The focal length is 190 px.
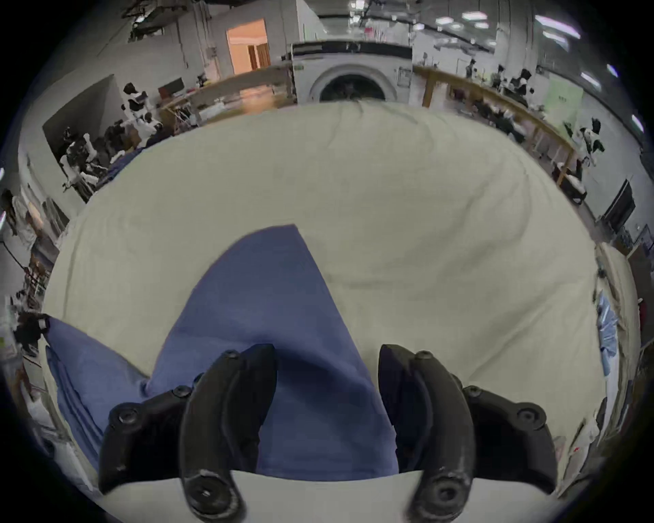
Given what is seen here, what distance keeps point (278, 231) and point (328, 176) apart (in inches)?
4.09

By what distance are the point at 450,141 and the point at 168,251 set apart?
528 millimetres

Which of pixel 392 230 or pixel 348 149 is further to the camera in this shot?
pixel 348 149

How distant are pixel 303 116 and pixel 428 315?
0.50 m

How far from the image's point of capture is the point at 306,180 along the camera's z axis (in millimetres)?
233

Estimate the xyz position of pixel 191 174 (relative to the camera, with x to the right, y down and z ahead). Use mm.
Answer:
(-261, -167, 289)

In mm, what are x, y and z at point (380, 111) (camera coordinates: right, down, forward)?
(140, -389, 393)

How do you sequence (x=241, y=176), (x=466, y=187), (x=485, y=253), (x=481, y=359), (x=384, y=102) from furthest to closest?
(x=384, y=102)
(x=241, y=176)
(x=466, y=187)
(x=485, y=253)
(x=481, y=359)

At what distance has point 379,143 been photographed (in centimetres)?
28.3

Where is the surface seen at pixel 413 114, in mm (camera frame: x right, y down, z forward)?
(236, -400, 392)

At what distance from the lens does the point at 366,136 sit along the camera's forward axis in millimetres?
299

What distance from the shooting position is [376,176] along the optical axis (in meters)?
0.23

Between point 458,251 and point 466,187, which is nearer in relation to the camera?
point 458,251

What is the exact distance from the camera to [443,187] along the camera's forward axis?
215 mm

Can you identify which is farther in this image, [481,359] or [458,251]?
[458,251]

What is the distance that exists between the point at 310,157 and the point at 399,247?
19.5 cm

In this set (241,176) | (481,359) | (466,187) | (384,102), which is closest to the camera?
(481,359)

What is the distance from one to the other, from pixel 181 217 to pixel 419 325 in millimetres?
314

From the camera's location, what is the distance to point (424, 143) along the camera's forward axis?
11.30 inches

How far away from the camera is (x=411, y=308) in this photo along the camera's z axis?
0.463 feet

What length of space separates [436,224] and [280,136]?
330 mm

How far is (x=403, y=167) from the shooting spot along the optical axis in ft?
0.79

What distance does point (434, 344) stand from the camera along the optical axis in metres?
0.12
